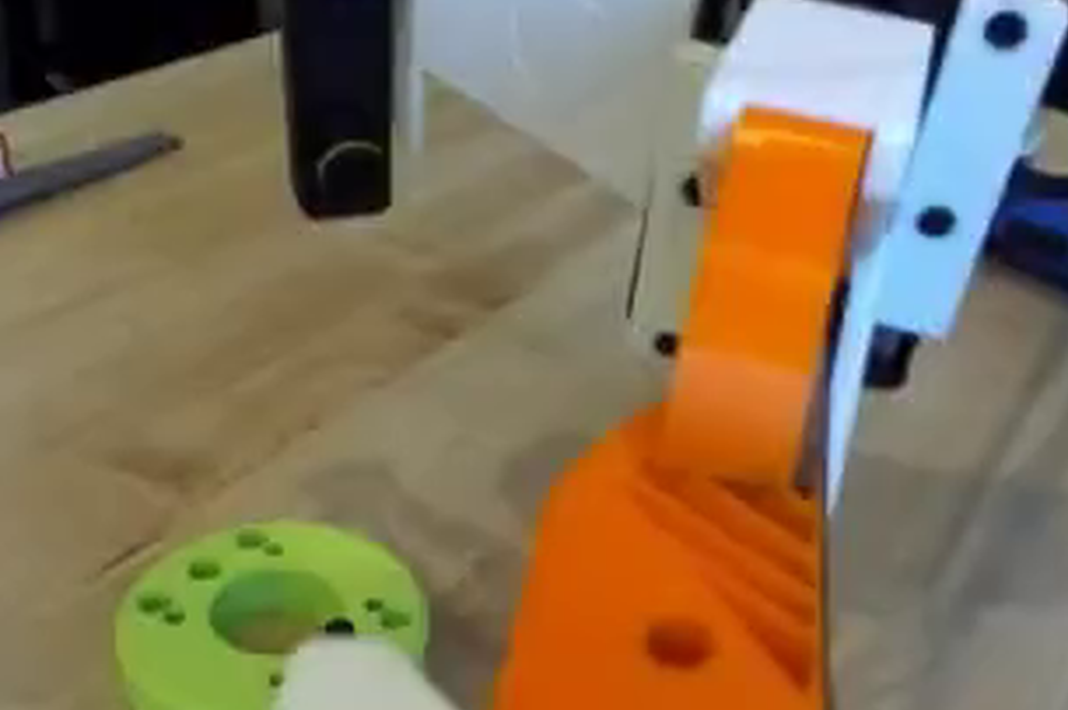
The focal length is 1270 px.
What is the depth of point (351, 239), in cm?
61.0
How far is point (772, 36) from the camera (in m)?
0.208
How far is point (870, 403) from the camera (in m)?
0.552
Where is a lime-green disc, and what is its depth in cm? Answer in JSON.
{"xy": [271, 582], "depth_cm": 38.7}
